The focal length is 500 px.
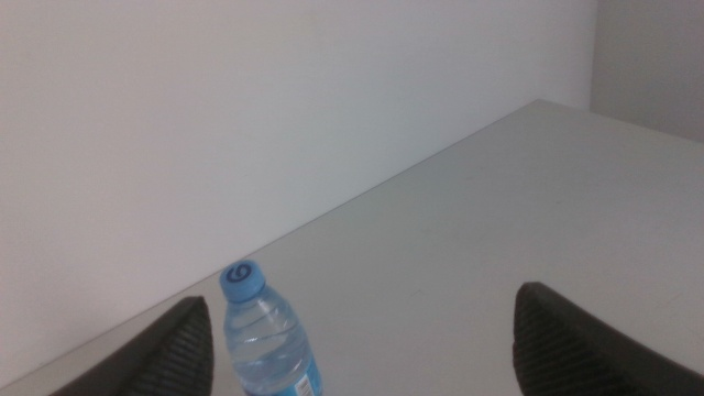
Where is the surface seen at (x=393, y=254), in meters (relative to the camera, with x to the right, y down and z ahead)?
(0.050, 0.070, 0.611)

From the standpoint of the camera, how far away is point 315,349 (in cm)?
51.5

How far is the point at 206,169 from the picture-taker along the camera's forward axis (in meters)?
0.58

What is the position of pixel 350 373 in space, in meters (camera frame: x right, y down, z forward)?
(-0.002, 0.170, 0.482)

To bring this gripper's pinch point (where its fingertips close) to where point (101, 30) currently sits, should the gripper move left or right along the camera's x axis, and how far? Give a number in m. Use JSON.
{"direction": "left", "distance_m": 0.237}

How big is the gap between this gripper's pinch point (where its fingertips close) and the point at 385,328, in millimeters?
414

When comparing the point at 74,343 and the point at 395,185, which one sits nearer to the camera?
the point at 74,343

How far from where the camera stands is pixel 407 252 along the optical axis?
1.999 feet

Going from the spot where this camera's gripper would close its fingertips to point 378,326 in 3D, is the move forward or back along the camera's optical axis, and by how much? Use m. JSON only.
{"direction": "forward", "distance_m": 0.404}

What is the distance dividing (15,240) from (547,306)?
54.9cm

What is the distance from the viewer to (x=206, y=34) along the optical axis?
52.1 cm

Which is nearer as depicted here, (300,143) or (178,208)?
(178,208)

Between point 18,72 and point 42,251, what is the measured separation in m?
0.19

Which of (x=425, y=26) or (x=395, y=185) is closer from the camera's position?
(x=425, y=26)

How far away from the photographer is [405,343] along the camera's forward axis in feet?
1.63

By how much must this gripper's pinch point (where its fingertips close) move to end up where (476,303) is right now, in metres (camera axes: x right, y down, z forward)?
(0.126, 0.079, 0.402)

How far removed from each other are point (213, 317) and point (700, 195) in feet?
1.93

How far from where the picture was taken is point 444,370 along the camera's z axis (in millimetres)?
464

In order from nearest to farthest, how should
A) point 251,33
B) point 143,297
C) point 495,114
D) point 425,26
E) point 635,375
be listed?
point 635,375 → point 251,33 → point 143,297 → point 425,26 → point 495,114

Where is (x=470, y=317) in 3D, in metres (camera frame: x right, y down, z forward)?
(0.120, 0.122, 0.509)

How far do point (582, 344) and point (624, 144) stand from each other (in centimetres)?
70.6

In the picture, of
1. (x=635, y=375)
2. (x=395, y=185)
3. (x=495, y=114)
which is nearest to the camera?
(x=635, y=375)

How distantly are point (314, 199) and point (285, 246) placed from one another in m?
0.08

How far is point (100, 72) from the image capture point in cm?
48.0

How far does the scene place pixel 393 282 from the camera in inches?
22.53

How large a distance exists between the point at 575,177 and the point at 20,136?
2.087 ft

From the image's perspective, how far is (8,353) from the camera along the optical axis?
54.3cm
